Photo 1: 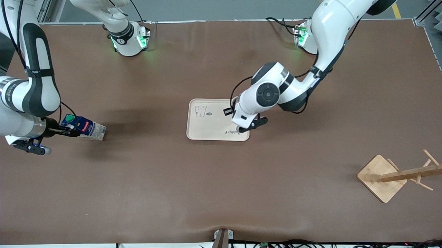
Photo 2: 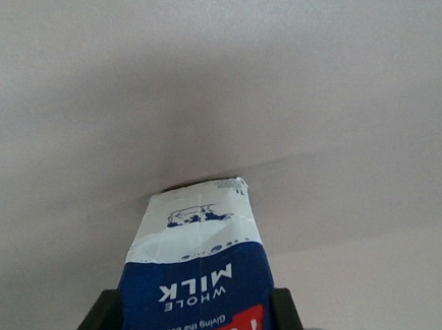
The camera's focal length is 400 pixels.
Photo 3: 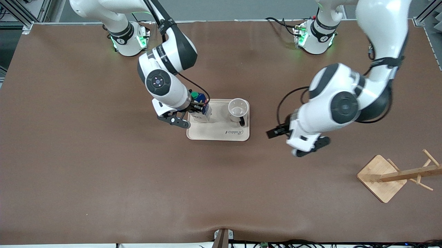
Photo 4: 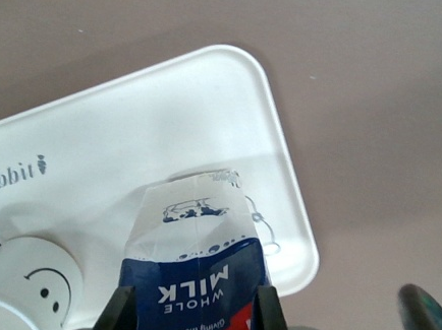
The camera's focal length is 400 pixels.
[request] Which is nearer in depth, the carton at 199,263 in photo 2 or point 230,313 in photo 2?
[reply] point 230,313 in photo 2
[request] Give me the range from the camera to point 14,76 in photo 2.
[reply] 10.8 in
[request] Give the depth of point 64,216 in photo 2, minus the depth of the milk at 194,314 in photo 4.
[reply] 6.7 in
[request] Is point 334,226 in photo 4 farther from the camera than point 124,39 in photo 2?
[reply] yes
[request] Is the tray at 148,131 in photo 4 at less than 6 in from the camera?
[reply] no
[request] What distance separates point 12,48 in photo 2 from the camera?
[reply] 10.6 in
